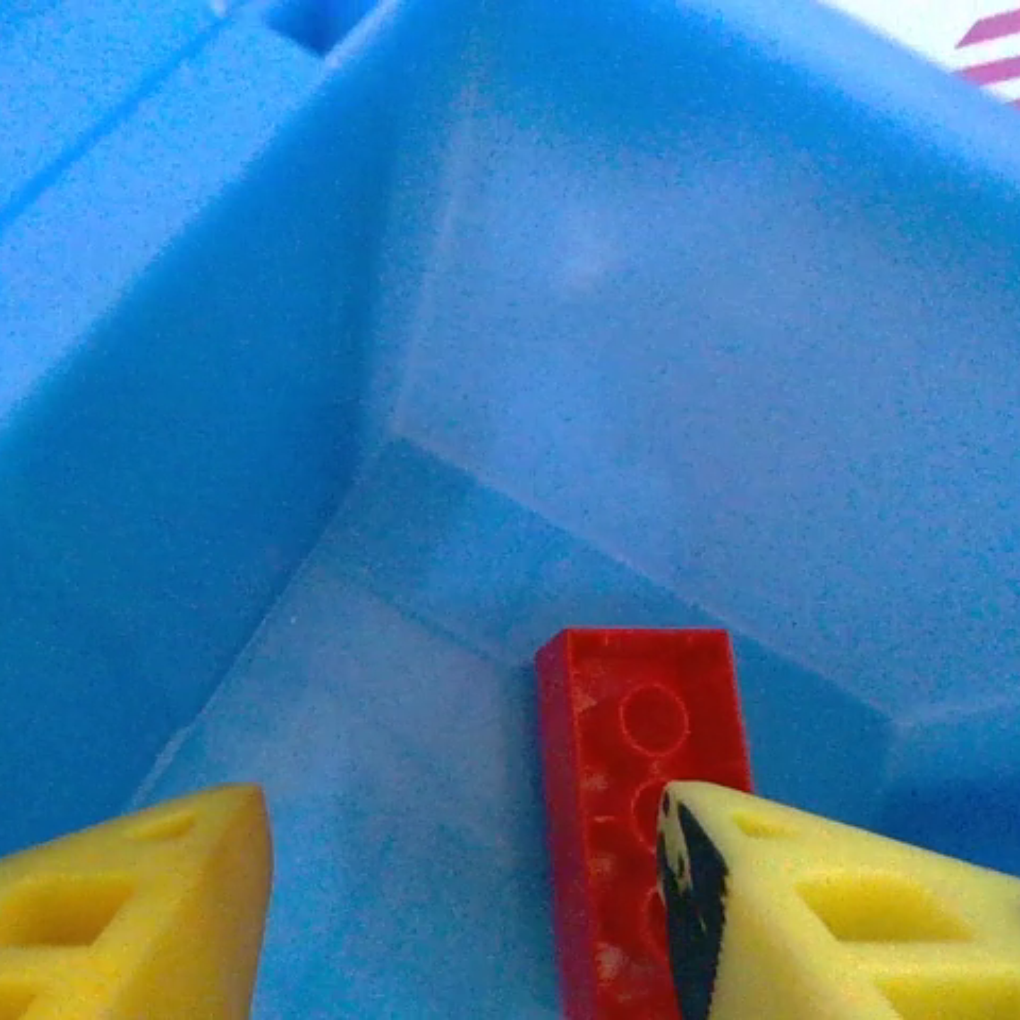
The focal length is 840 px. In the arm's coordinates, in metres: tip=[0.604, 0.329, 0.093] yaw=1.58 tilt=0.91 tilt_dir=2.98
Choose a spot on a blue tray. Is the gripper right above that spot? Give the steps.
Blue tray: pixel (349, 349)
Spot straight below the gripper: (389, 856)
Offset right in the picture ≈ -0.015 m
Offset up in the picture ≈ 0.066 m
Picture right, in the arm's axes = (cos(yaw), sin(yaw)) = (cos(1.58), sin(1.58)) = (-0.009, 1.000)
Picture up, in the arm's axes = (-sin(yaw), cos(yaw)) = (-1.000, -0.009)
Move = offset right * picture right + offset up * picture up = -0.015 * (-0.009, 1.000) + 0.066 * (-1.000, -0.009) = (-0.066, -0.016) m
Goal = tip + move = (0.604, 0.329) + (-0.066, -0.016) = (0.538, 0.313) m
Distance to move = sqrt((-0.066)^2 + (-0.016)^2) = 0.068 m
Lined up (within 0.02 m)? 0.068 >= 0.02, so no
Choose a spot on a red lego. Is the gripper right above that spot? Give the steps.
Red lego: pixel (638, 702)
Spot straight below the gripper: (389, 856)
Offset right in the picture ≈ 0.039 m
Offset up in the picture ≈ 0.024 m
Picture right, in the arm's axes = (cos(yaw), sin(yaw)) = (cos(1.58), sin(1.58)) = (-0.009, 1.000)
Picture up, in the arm's axes = (-sin(yaw), cos(yaw)) = (-1.000, -0.009)
Move = offset right * picture right + offset up * picture up = 0.039 * (-0.009, 1.000) + 0.024 * (-1.000, -0.009) = (-0.024, 0.039) m
Goal = tip + move = (0.604, 0.329) + (-0.024, 0.039) = (0.580, 0.368) m
Distance to move = sqrt((-0.024)^2 + 0.039^2) = 0.046 m
Lined up (within 0.02 m)? 0.046 >= 0.02, so no
